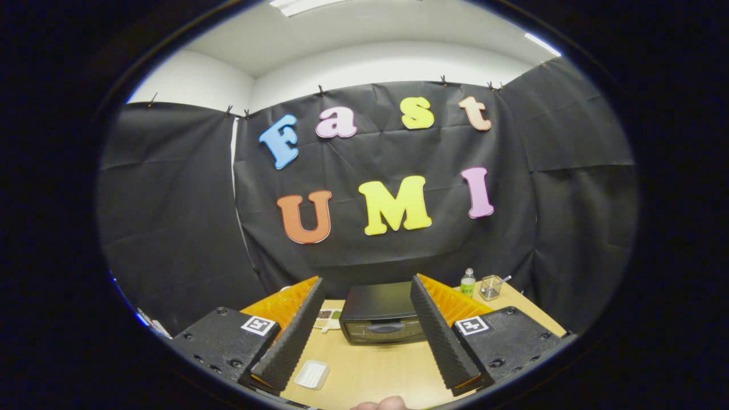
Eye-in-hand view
**Question:** Tell me how far into the scene pixel <270, 278> sits, measured from the camera.
**Answer:** 967mm

**Question:** Depth to the small green-labelled bottle, please. If something is missing from the image, reply 'NOT_FOUND'.
**Answer:** 597mm

**Question:** What's the camera depth reading for pixel <501, 263>?
**Answer:** 885mm

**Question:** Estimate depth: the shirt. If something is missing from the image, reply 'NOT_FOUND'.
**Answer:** NOT_FOUND

**Question:** Locate a black toaster oven and estimate the distance from the camera (millimeters). If something is missing from the image, reply 'NOT_FOUND'.
**Answer:** <383, 319>, 438mm

